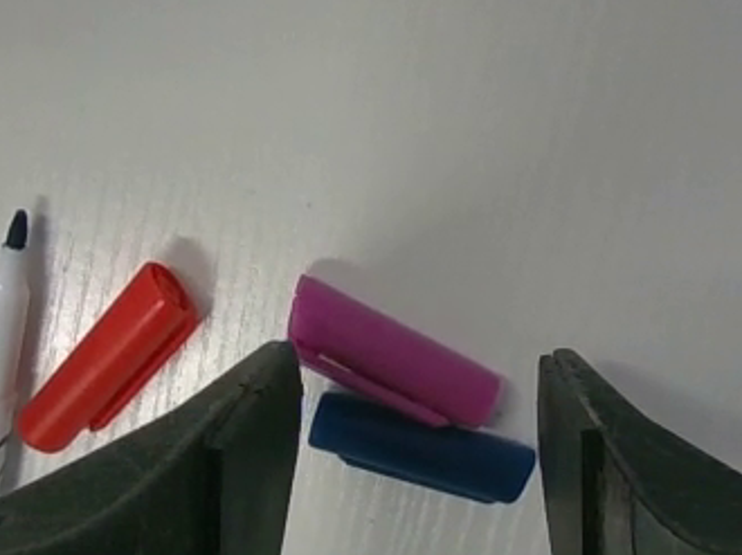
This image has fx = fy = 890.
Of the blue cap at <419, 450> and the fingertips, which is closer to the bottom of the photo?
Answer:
The blue cap at <419, 450>
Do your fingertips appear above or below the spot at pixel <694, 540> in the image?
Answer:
Above
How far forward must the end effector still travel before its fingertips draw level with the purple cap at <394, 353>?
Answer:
About 6 millimeters
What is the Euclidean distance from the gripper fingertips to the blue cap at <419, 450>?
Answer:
About 25 millimeters
